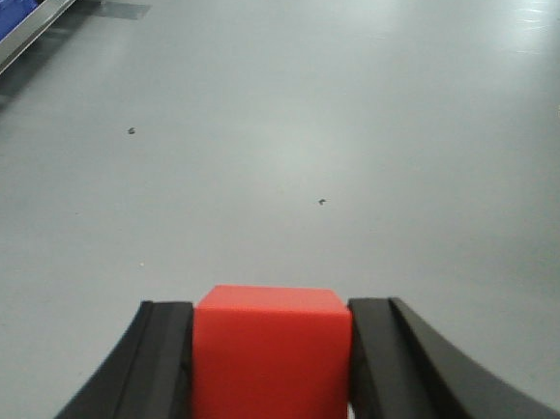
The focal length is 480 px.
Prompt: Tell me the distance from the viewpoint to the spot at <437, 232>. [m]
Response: 1.464 m

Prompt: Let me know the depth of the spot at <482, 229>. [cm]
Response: 146.2 cm

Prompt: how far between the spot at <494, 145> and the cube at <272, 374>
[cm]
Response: 176.8 cm

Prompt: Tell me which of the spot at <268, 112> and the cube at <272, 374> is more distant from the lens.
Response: the spot at <268, 112>

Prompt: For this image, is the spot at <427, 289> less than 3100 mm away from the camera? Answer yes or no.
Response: yes

